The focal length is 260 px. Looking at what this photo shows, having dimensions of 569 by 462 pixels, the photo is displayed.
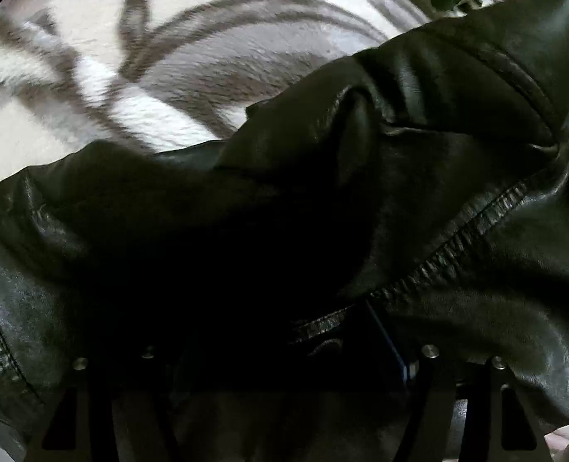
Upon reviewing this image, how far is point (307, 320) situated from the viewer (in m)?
0.11

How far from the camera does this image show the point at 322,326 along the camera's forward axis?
0.372 feet

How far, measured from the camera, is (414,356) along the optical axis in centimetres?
7.0

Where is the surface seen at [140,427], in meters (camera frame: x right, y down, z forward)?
(-0.035, 0.047, 0.040)

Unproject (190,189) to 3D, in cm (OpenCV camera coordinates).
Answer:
(-4.0, -1.8, 10.3)

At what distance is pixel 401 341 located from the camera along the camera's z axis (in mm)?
79

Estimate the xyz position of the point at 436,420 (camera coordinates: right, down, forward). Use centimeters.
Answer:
(3.7, 4.7, 4.1)

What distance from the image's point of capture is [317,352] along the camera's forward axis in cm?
11.1

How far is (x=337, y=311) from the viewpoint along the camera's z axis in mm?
114

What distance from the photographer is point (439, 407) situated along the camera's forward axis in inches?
1.79

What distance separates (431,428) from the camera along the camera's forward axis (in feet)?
0.13

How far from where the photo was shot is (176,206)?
0.10m
